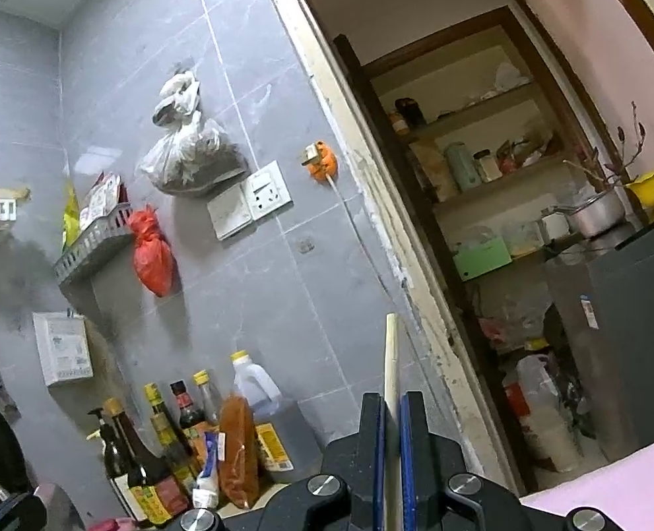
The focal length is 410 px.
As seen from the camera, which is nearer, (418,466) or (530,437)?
(418,466)

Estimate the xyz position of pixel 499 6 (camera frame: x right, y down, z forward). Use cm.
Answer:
(82.8, -138.5, 166.0)

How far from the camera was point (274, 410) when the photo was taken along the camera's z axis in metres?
0.658

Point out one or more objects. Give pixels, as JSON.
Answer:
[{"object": "pale wooden chopstick", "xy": [391, 516]}]

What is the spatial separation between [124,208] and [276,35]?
1.647 ft

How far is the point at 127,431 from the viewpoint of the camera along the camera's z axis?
2.174 feet

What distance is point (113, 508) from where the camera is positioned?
0.703 m

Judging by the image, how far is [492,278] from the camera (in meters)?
1.781

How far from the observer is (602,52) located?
107.1cm

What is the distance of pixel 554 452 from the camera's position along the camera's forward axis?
1.324 meters

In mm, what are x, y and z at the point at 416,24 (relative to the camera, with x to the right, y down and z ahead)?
(418, -1285, 1830)

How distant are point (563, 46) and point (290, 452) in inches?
72.47

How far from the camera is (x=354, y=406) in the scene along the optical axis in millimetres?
700

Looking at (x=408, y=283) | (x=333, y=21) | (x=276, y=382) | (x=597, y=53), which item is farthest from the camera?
(x=333, y=21)

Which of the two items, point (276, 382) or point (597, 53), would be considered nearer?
point (276, 382)

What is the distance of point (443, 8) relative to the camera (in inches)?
69.69

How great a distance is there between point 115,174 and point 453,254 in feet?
4.603

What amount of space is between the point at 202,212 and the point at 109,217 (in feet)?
0.744
